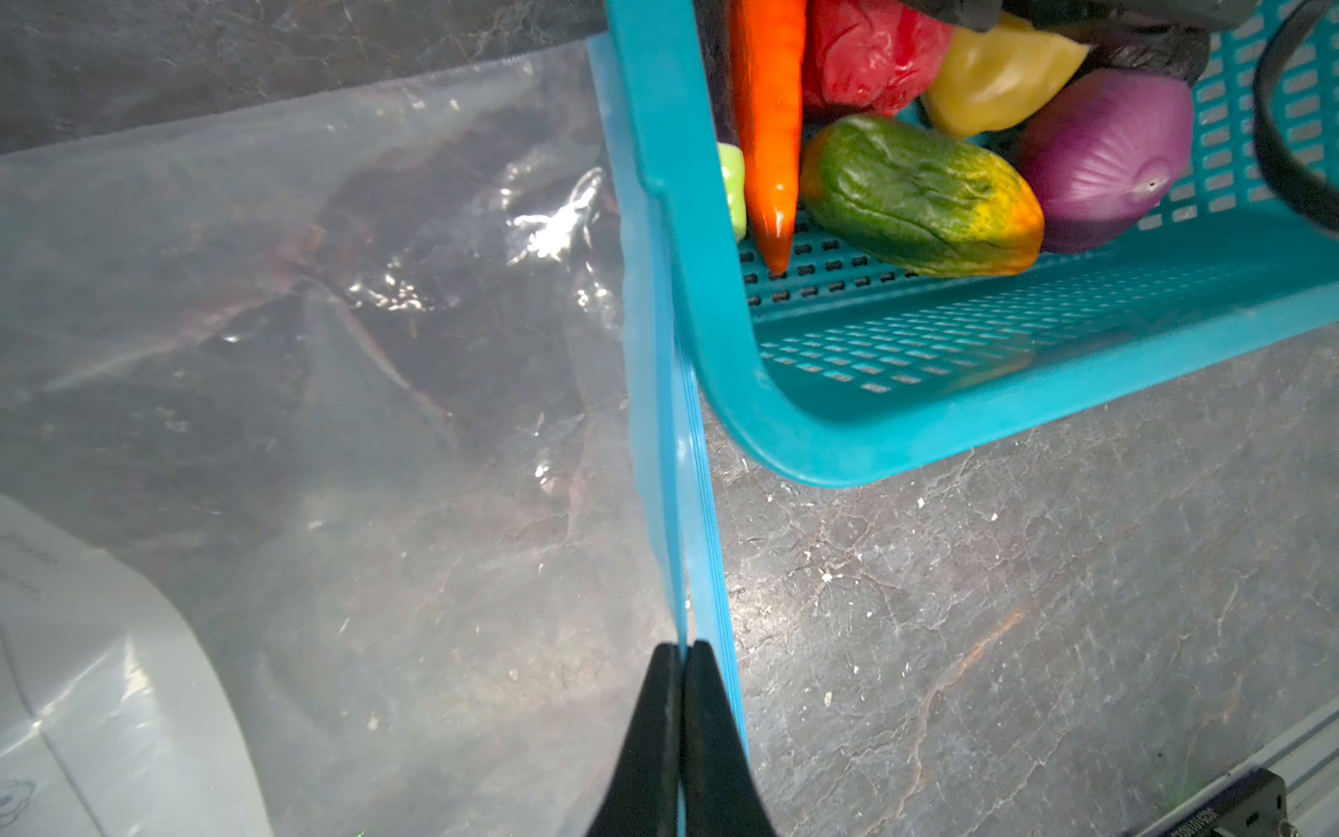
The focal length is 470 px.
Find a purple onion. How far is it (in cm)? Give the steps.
Location: (1104, 149)
Endpoints: (1086, 76), (1133, 223)
Apparent span = √((1133 − 1086)² + (223 − 76)²) = 154 px
Physical span ≈ 6.5 cm
Depth = focal length × physical span ÷ apparent span = 470 × 6.5 ÷ 154 = 19.8 cm
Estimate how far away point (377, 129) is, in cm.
16.3
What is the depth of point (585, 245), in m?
0.19
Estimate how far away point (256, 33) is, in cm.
15.2
